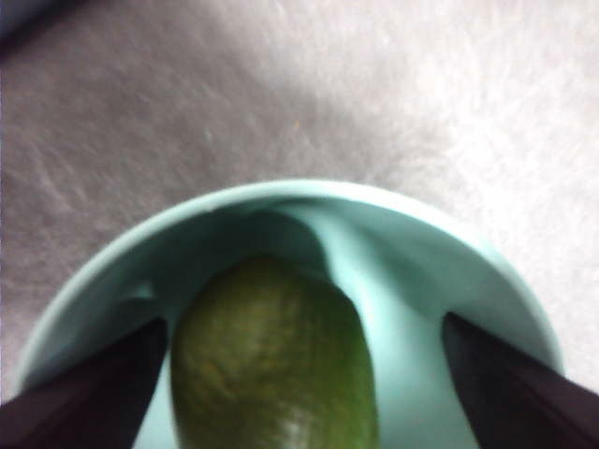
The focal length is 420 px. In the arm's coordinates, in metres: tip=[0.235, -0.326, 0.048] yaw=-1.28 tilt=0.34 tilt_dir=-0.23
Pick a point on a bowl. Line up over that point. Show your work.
Bowl: at (413, 243)
Where the gripper would land: (309, 326)
Gap right in the picture ≈ 0.030 m
Gap up in the picture ≈ 0.023 m
Picture right, in the arm's axes = (cos(yaw), sin(yaw)) = (cos(-1.28), sin(-1.28)) = (0.287, -0.958)
Picture up, in the arm's axes = (-sin(yaw), cos(yaw)) = (0.958, 0.287)
Move = gap right × picture right + gap up × picture up = 0.030 × (0.287, -0.958) + 0.023 × (0.958, 0.287) = (0.031, -0.022) m
Goal = tip + move = (0.235, -0.326) + (0.031, -0.022) = (0.266, -0.348) m
Distance to move = √(0.031² + (-0.022)²) = 0.038 m
Lined up to begin with (within 0.02 m)? 0.038 ≥ 0.02, so no
